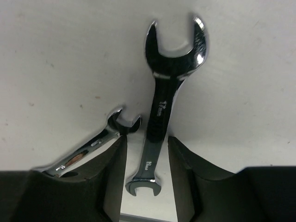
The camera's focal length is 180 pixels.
Question: Compared with the larger wrench seen at (x=161, y=106), is the smaller wrench seen at (x=99, y=139) farther from the camera? (yes/no)
Answer: Yes

Question: Range to the spot at pixel (x=246, y=93)? No need to be exact.
Answer: Approximately 117 mm

Question: Can you tell me which is farther away, the spot at pixel (x=187, y=64) or the spot at pixel (x=212, y=132)?
Answer: The spot at pixel (x=212, y=132)

Question: Estimate the true distance between the smaller wrench seen at (x=99, y=139) and the larger wrench seen at (x=161, y=106). No need to be exact.
Answer: Approximately 60 mm

